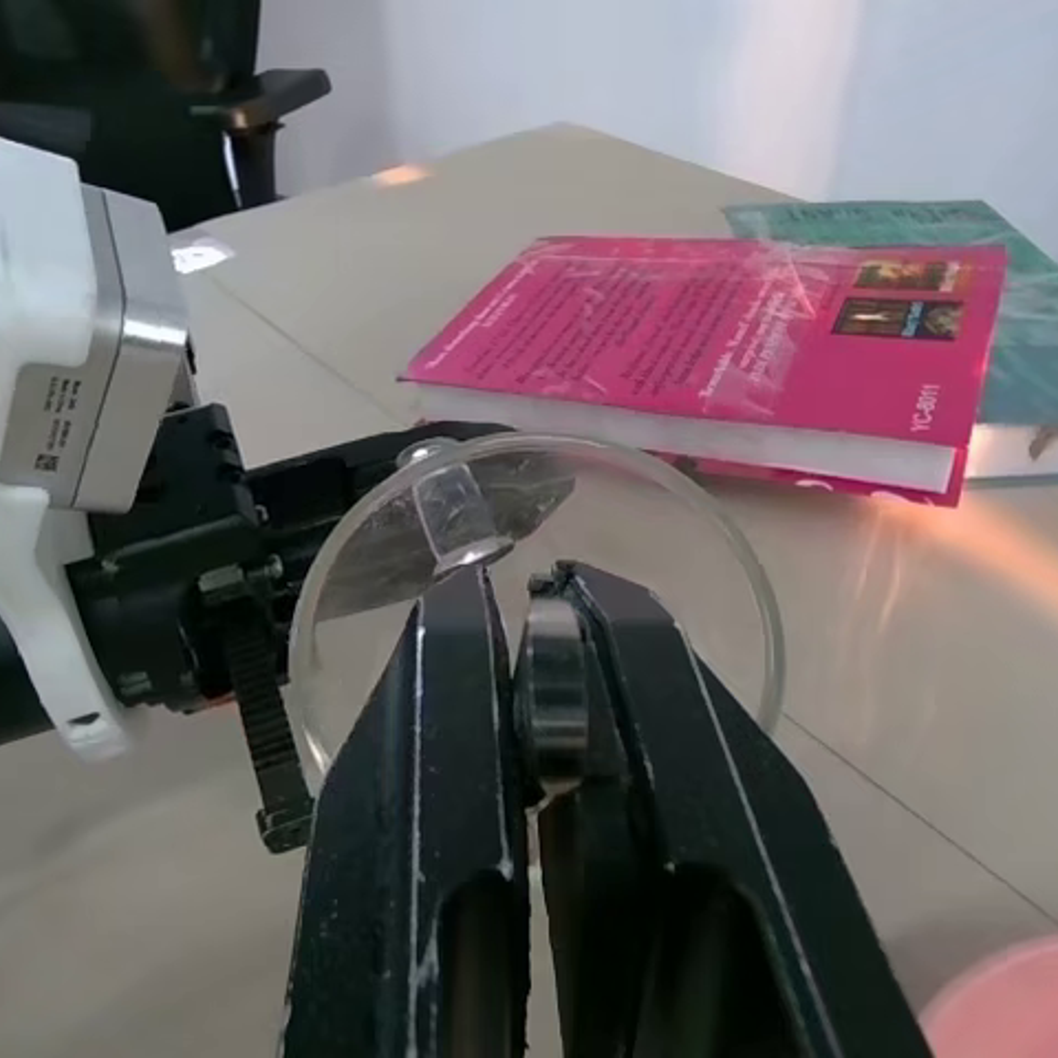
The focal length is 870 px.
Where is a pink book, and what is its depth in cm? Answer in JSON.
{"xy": [823, 364], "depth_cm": 34.5}
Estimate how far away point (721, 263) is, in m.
0.428
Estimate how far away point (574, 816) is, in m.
0.064
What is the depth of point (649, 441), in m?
0.362
